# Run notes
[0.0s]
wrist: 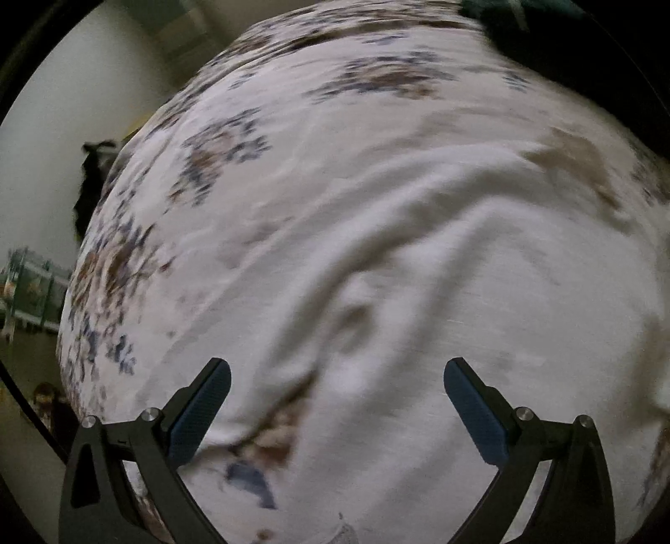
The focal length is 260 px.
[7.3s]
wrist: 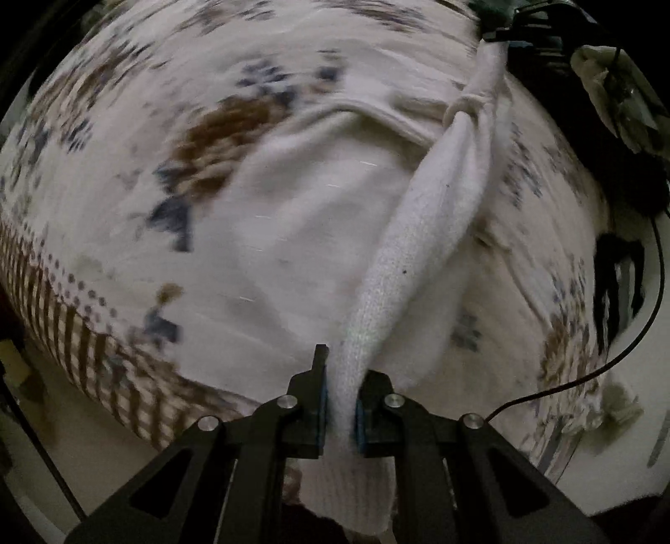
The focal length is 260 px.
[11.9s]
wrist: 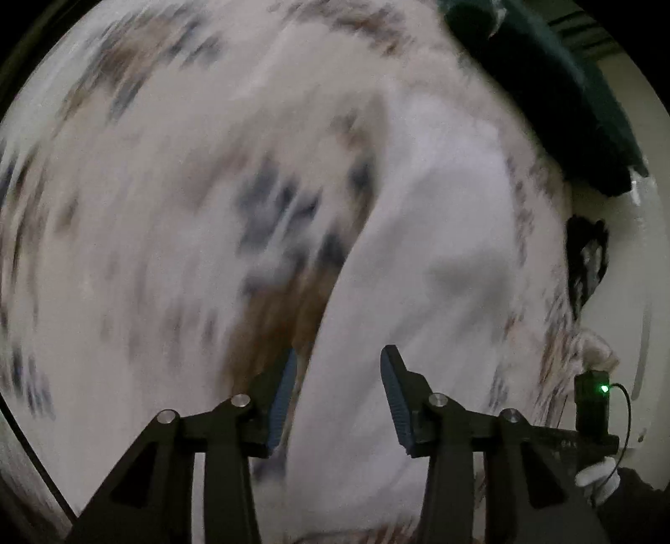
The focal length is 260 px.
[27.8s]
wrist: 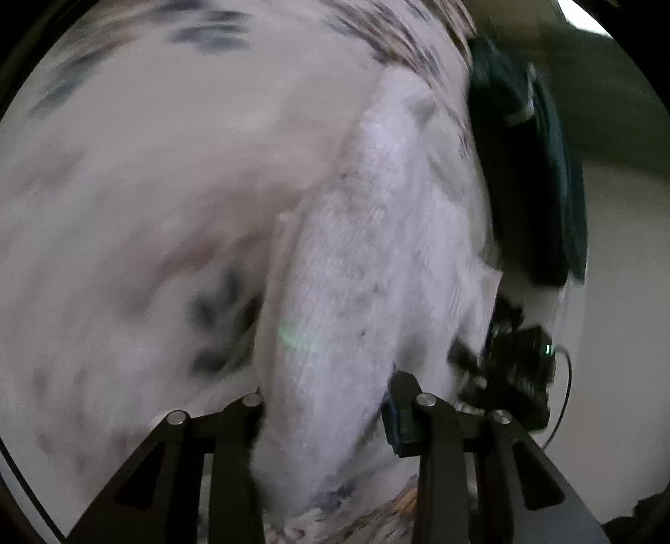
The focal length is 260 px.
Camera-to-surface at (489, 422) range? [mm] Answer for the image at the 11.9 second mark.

65

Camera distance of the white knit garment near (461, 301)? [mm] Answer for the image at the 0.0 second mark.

188

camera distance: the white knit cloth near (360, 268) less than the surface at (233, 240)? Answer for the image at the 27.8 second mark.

yes

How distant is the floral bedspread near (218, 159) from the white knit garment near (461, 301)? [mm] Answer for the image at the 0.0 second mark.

378

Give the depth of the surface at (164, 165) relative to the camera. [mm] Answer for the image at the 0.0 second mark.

381

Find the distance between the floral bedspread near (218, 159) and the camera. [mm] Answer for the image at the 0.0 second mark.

330

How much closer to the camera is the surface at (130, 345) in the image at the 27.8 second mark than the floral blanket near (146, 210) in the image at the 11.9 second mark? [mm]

33

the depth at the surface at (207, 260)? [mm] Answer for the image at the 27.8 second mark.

151

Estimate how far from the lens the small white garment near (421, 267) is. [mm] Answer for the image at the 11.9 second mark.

250

